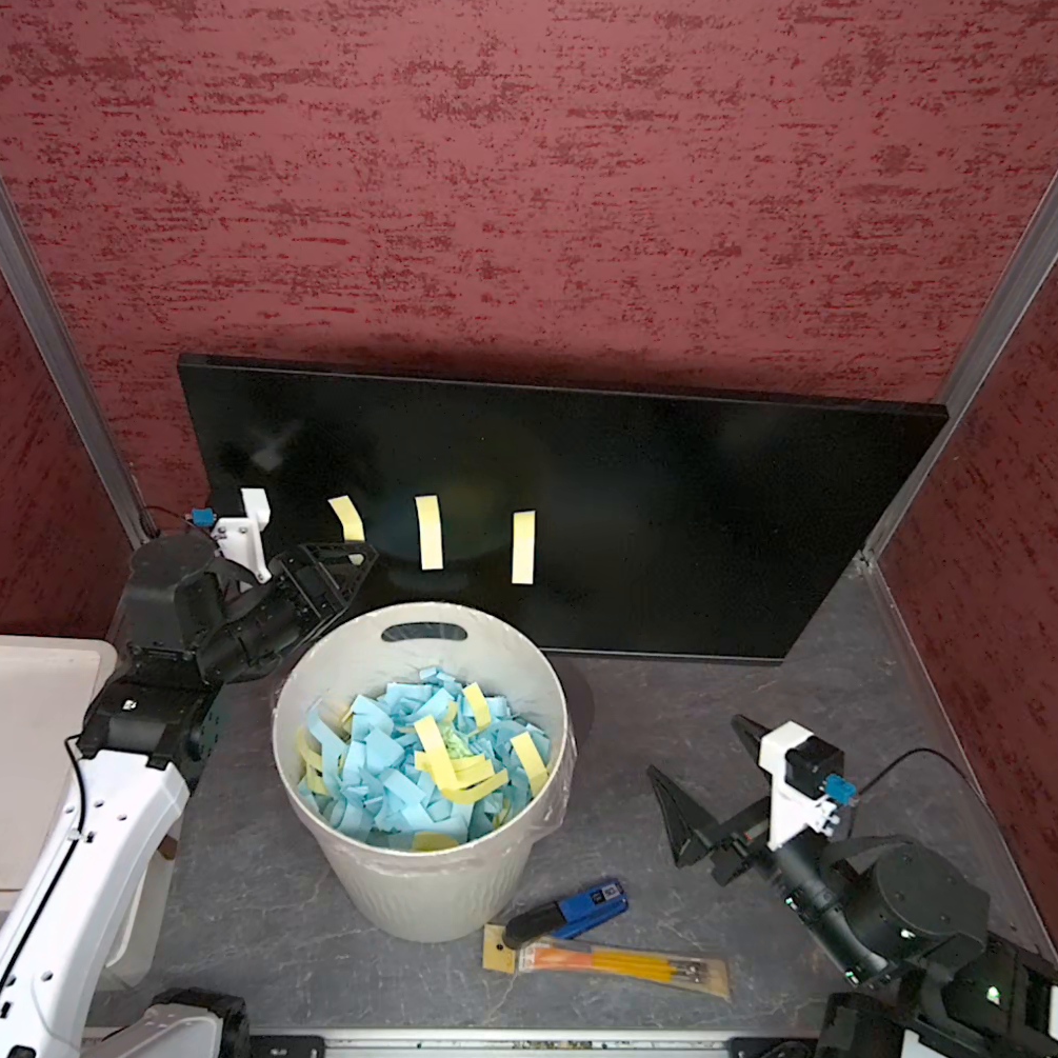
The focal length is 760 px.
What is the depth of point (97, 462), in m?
1.116
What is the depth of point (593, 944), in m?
0.834
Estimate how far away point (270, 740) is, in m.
0.660
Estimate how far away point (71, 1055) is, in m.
0.416
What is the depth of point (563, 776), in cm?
67.2
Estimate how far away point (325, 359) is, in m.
1.019
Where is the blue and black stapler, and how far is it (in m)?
(575, 915), 0.866 m
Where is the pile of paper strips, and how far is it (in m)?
(430, 760), 0.715 m
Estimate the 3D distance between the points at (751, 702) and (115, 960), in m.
0.821
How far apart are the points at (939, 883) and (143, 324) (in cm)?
103.2
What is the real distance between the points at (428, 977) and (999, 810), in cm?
76.6
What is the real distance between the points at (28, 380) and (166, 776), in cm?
71.4
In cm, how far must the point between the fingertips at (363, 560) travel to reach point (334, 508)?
5.4
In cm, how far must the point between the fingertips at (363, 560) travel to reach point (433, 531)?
7.0
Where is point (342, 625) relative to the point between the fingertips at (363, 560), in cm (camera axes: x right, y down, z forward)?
-2.5, 6.2, 3.0
